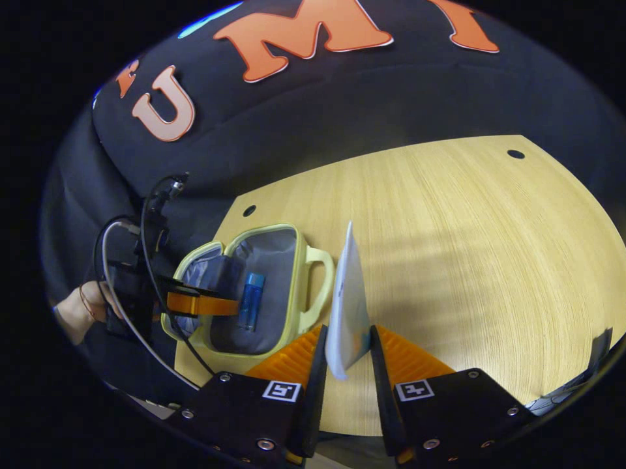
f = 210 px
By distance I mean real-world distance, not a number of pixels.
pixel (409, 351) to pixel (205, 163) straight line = 82cm.
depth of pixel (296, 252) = 36cm.
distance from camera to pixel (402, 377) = 7cm.
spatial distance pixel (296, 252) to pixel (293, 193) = 36cm.
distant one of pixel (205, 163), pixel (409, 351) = Pixel (205, 163).
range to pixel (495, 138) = 41cm.
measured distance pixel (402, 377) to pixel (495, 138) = 77cm.
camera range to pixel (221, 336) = 36cm.
